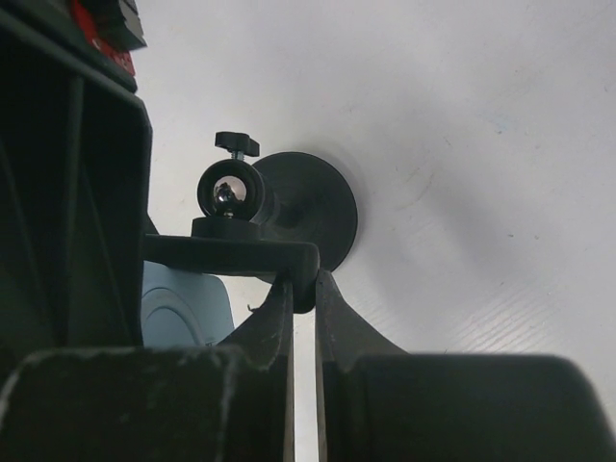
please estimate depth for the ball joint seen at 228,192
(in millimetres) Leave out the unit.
144

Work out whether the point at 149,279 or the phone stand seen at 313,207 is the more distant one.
phone stand seen at 313,207

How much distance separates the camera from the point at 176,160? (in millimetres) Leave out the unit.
381

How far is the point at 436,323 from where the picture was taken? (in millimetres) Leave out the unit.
290

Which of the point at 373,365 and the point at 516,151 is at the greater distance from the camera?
point at 516,151

